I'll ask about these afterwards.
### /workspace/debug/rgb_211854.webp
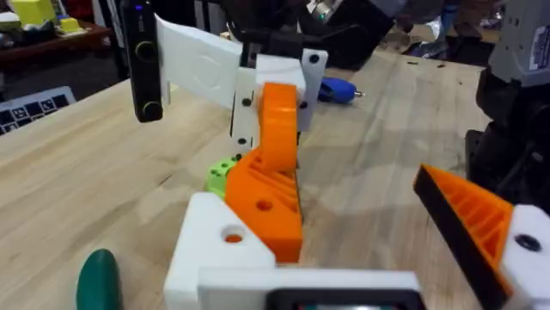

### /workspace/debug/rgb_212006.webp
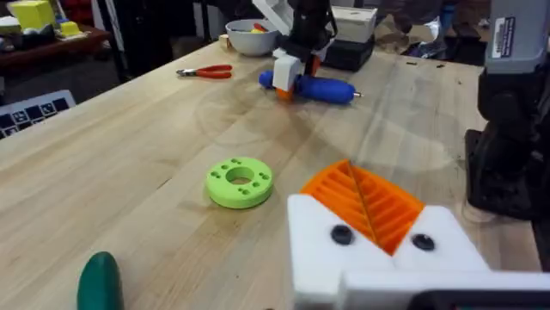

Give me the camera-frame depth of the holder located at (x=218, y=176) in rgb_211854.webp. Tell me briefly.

Its depth is about 41.2 centimetres.

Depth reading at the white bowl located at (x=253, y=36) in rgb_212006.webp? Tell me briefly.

That's 80.6 centimetres.

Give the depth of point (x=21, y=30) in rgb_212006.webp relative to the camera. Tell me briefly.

About 128.8 centimetres from the camera.

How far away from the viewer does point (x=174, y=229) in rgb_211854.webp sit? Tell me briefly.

Somewhere near 36.7 centimetres.

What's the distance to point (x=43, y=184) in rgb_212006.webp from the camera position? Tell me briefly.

The camera is 43.2 centimetres from point (x=43, y=184) in rgb_212006.webp.

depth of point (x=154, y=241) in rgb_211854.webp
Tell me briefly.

35.3 centimetres.

